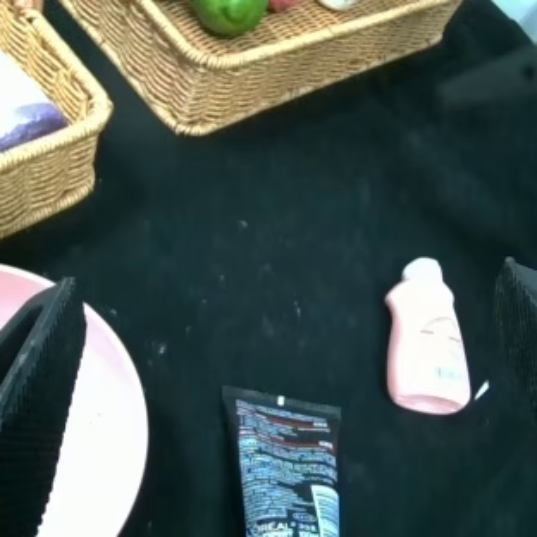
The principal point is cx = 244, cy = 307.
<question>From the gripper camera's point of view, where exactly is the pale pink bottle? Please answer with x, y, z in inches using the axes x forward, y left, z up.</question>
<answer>(13.9, -4.6, -1.5)</answer>
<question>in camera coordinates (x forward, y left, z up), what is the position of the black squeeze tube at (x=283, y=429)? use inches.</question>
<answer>(12.4, -0.9, -2.7)</answer>
